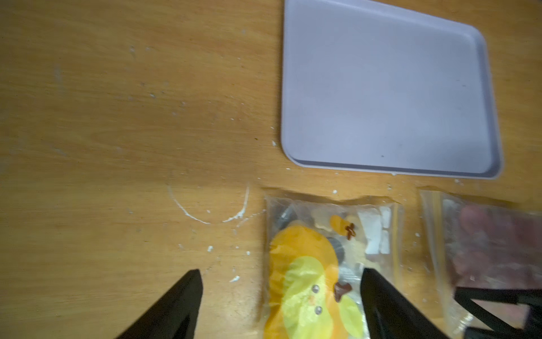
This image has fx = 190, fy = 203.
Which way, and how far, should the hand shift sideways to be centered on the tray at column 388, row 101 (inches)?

7.0 inches right.

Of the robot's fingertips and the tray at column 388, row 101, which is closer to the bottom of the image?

The robot's fingertips.

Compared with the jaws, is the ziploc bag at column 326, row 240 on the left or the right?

Right.

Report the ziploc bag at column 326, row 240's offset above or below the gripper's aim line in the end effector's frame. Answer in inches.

2.9 inches down.

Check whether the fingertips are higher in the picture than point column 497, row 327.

Yes.

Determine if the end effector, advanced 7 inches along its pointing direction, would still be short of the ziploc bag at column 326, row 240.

No.

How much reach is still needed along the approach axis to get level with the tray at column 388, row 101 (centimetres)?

25.9 centimetres.

